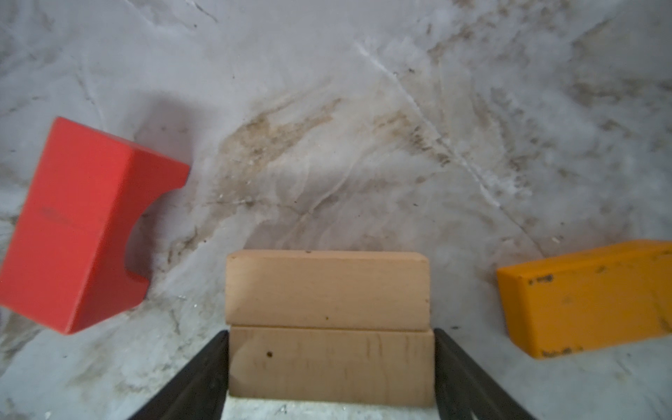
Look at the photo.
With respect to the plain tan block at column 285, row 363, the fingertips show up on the right side of the frame.
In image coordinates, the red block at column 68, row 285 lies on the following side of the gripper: left.
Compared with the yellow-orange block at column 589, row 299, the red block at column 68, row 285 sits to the left in the photo.
